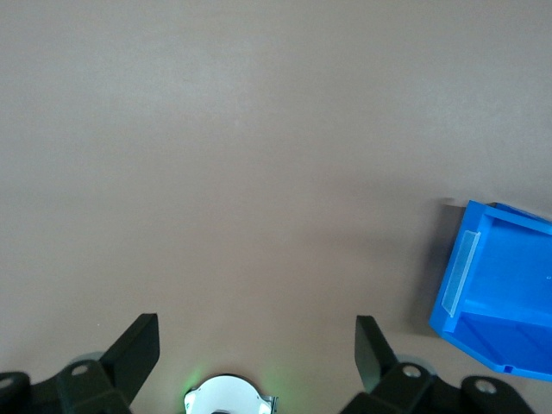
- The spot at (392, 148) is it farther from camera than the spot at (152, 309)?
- No
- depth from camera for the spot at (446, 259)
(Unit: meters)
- 0.619 metres
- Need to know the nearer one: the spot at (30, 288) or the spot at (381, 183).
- The spot at (381, 183)
